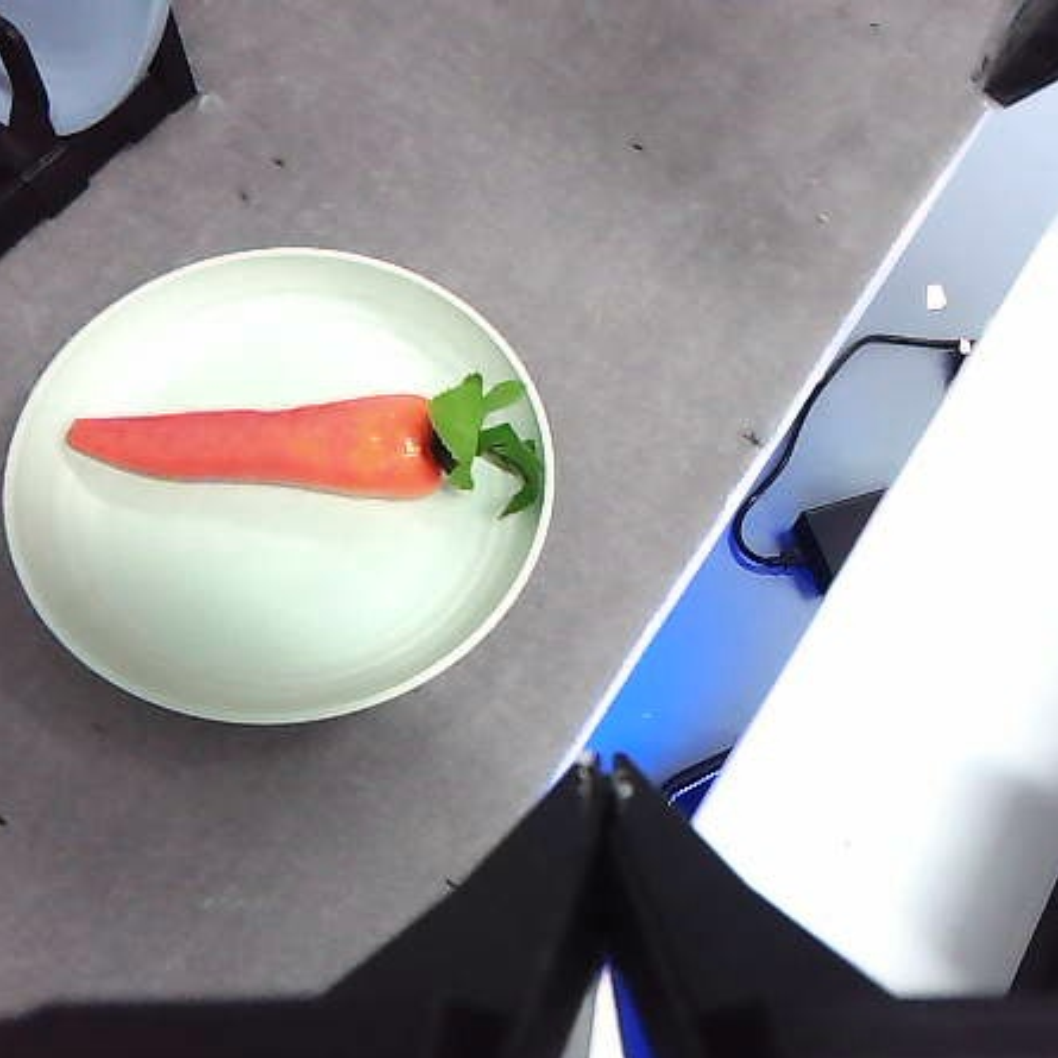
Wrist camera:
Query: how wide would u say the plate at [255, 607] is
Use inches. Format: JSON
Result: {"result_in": 7.8}
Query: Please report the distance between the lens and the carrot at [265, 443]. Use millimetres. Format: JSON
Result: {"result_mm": 403}
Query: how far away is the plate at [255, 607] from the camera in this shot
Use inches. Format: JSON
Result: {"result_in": 16.1}
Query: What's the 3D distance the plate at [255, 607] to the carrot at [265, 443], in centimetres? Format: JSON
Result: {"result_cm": 6.2}
